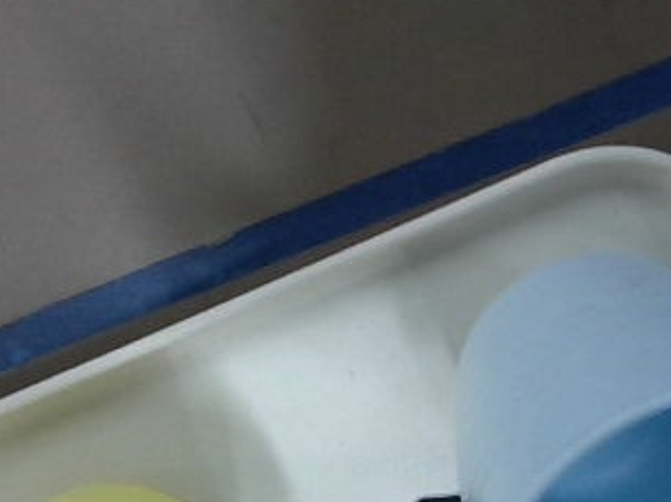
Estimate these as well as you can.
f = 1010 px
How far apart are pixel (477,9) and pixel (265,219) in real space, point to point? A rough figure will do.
Roughly 6 centimetres

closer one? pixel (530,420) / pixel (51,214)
Pixel (530,420)

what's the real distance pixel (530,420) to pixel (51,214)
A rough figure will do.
Roughly 12 centimetres

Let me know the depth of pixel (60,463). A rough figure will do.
Roughly 23 centimetres

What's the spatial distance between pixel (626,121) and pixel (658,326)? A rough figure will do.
Roughly 7 centimetres

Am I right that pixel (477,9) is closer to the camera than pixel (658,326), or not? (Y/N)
N

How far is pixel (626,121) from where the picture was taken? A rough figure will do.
Roughly 22 centimetres

